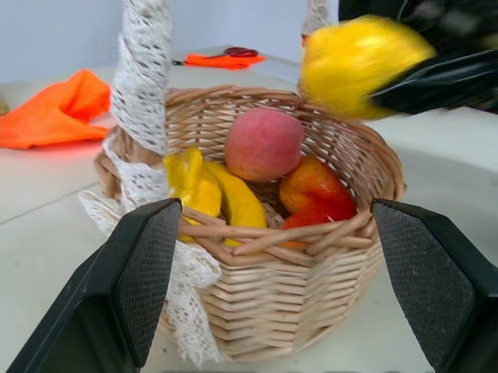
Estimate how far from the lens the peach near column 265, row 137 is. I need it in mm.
245 mm

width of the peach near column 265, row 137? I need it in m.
0.062 m

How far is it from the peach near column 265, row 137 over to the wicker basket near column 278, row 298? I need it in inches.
5.3 in

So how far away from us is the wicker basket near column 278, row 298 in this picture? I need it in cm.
14.7 cm

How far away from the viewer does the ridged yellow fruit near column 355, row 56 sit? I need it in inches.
5.0 in

